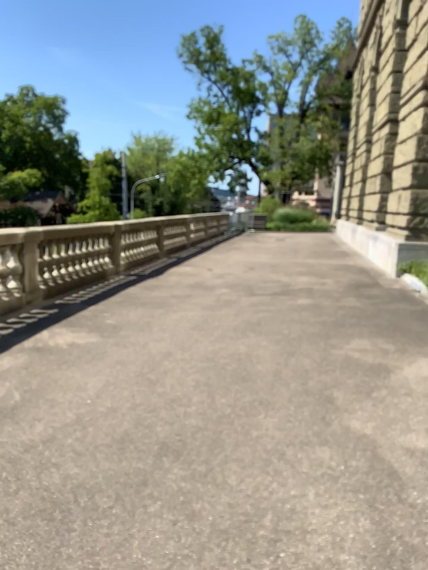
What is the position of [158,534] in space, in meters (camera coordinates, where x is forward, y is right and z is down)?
(2.09, -0.25, 1.15)

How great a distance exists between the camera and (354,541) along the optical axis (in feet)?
6.70

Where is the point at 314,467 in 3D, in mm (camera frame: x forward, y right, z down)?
(2590, 564, 1053)

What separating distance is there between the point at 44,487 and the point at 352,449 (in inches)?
68.7

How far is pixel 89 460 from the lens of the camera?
2.63 metres

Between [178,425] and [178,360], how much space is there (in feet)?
4.28

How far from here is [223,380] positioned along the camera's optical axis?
381cm

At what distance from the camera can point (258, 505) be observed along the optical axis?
228 cm

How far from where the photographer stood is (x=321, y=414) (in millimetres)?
3219

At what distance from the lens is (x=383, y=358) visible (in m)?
4.24

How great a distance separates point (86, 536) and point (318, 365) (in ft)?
8.46

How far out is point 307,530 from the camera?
212 centimetres

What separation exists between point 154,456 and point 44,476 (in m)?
0.59

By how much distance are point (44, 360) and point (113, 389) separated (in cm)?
112

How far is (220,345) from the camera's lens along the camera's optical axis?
15.8 ft

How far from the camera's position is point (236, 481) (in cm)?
246

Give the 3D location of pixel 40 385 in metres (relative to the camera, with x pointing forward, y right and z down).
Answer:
(3.69, -1.37, 0.85)
